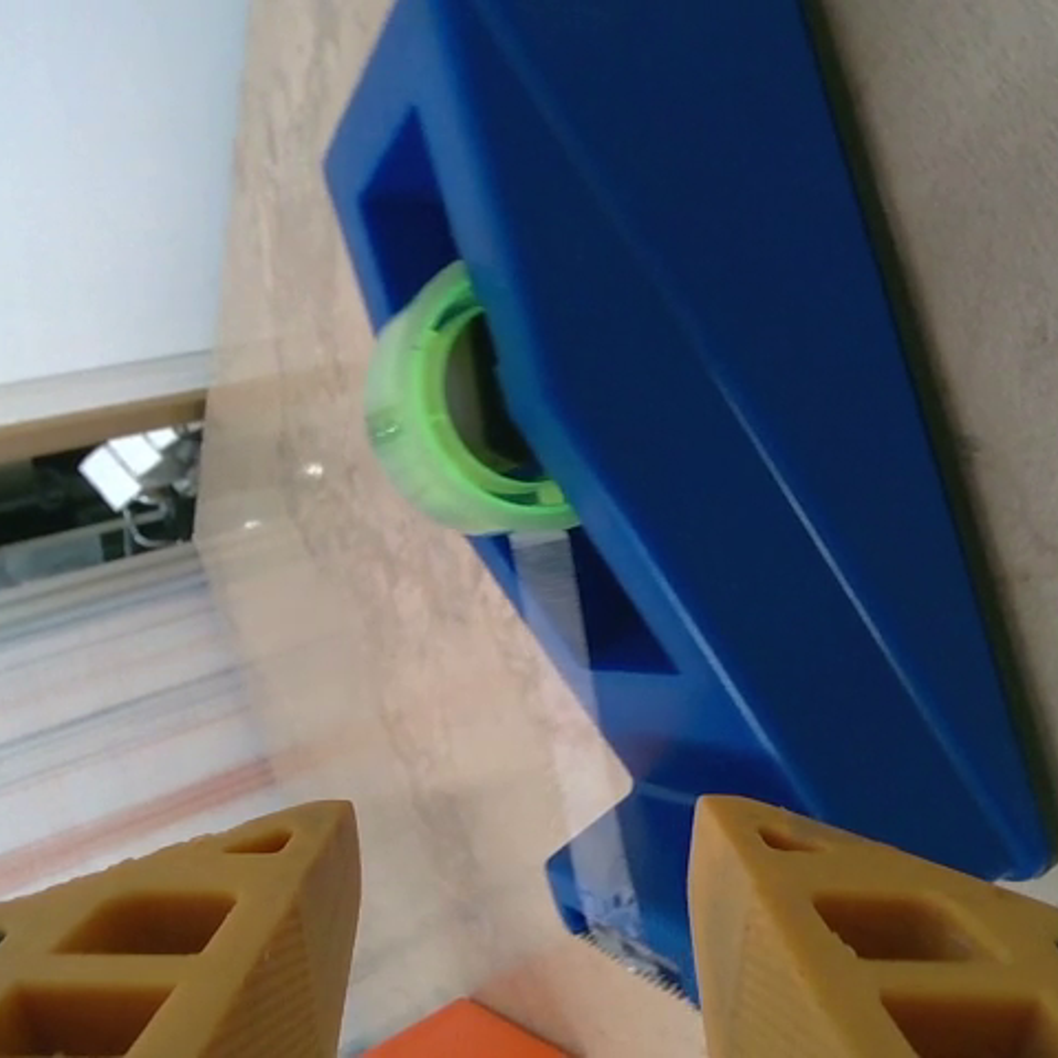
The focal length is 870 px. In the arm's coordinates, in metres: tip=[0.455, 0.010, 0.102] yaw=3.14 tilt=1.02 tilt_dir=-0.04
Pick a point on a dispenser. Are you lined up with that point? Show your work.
Dispenser: pixel (748, 375)
Where the gripper would land if it went straight down: (876, 677)
Gap right in the image ≈ -0.022 m
Gap up in the image ≈ 0.039 m
Image right, in the arm's axes = (cos(yaw), sin(yaw)) = (cos(3.14), sin(3.14)) = (-1.000, 0.002)
Image up, in the arm's axes = (-sin(yaw), cos(yaw)) = (-0.002, -1.000)
Move = gap right × image right + gap up × image up = -0.022 × (-1.000, 0.002) + 0.039 × (-0.002, -1.000) = (0.022, -0.039) m
New position = tip + move = (0.455, 0.010) + (0.022, -0.039) = (0.477, -0.029) m
Length of the move = √(0.022² + (-0.039)²) = 0.045 m
Lined up (within 0.02 m)? 0.045 ≥ 0.02, so no
